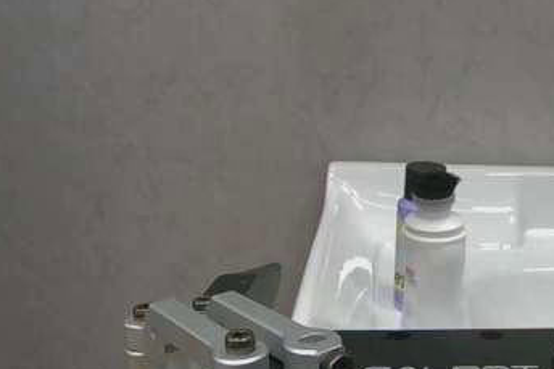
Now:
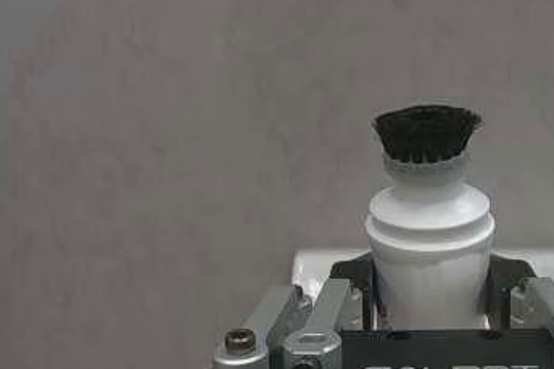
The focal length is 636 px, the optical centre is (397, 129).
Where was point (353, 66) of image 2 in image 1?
[376, 20]
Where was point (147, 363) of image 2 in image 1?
[213, 248]
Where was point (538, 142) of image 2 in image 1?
[516, 82]
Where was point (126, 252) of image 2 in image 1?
[200, 160]
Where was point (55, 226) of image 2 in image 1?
[148, 139]
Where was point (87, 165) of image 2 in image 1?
[174, 92]
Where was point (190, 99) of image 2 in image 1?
[253, 43]
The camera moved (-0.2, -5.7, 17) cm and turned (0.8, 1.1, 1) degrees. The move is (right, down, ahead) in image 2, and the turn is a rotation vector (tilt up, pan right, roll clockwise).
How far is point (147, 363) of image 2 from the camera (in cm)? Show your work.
In image 1: (213, 248)
Lens distortion: small
Corrected for the turn = (213, 248) rotated by (-0.8, -1.1, -1) degrees = (201, 261)
Shift in y = 261 − 363 = -102 px
Pixels from centre = 261 − 129 = 132 px
Depth = (focal length × move down − pixels from centre × move ahead) / shift = (636 × (-5.7) − 132 × 17) / (-102) = (-3625.2 − 2244) / (-102) = -5869.2 / (-102) = 57.5 cm
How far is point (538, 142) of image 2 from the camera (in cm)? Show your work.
In image 1: (516, 82)
Lens distortion: small
Corrected for the turn = (516, 82) rotated by (-0.8, -1.1, -1) degrees = (503, 89)
Shift in y = 89 − 142 = -53 px
Pixels from centre = 89 − 129 = -40 px
Depth = (focal length × move down − pixels from centre × move ahead) / shift = (636 × (-5.7) − (-40) × 17) / (-53) = (-3625.2 − (-680)) / (-53) = -2945.2 / (-53) = 55.6 cm
